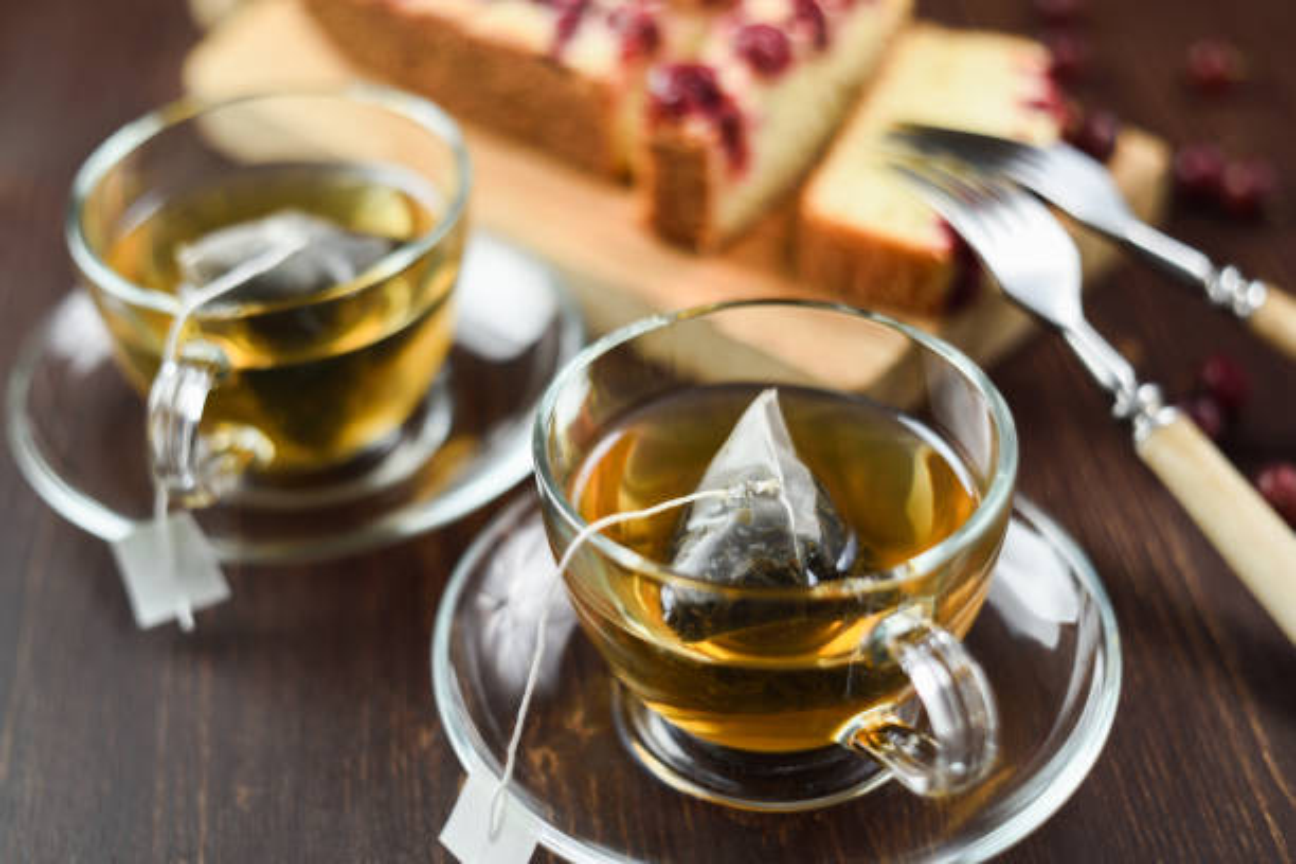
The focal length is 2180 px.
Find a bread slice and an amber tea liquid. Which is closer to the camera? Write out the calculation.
Bread slice: pixel (879, 204), depth ~ 54.7 cm
Amber tea liquid: pixel (788, 625), depth ~ 38.8 cm
Depths: 38.8 < 54.7
Closer to the camera: amber tea liquid
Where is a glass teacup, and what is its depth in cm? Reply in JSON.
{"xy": [793, 640], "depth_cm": 39.2}
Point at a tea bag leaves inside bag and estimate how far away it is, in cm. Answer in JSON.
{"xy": [754, 528], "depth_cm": 40.8}
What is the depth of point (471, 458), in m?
0.511
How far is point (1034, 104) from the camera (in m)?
0.578
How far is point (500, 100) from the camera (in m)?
0.614
